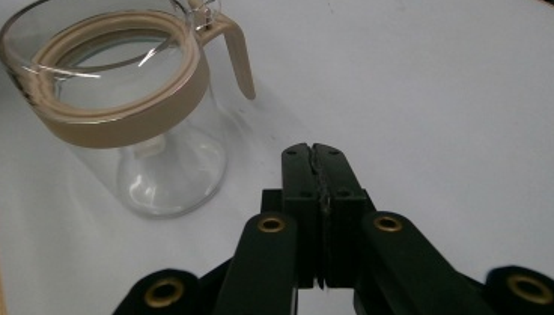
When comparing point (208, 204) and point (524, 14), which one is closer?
point (208, 204)

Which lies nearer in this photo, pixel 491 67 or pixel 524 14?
pixel 491 67

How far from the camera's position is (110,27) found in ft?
0.54

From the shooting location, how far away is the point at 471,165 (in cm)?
21.9

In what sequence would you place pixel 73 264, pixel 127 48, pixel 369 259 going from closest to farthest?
pixel 369 259 → pixel 127 48 → pixel 73 264

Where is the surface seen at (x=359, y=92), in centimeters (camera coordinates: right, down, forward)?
(6.5, -5.2, 25.8)

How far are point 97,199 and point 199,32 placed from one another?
0.415ft

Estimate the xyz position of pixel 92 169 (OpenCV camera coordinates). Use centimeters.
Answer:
(-12.4, 0.8, 22.2)

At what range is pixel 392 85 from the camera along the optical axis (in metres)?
0.26

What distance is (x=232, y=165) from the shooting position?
0.731ft

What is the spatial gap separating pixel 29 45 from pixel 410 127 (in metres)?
0.23

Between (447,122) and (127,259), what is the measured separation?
0.23m

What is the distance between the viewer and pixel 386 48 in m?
0.29

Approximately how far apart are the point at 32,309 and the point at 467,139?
0.29 m

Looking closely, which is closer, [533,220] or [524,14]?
[533,220]

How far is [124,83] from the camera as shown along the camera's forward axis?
13.7 centimetres

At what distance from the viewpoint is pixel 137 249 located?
0.628 ft

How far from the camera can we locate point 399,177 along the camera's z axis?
0.706ft

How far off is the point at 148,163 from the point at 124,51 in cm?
8.0

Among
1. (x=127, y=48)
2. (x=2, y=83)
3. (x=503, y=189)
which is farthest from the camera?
(x=2, y=83)

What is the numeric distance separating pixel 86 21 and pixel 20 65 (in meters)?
0.04

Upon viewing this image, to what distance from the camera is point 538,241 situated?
0.19 meters

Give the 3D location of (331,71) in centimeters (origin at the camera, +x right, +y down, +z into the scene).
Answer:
(4.6, -7.2, 27.2)
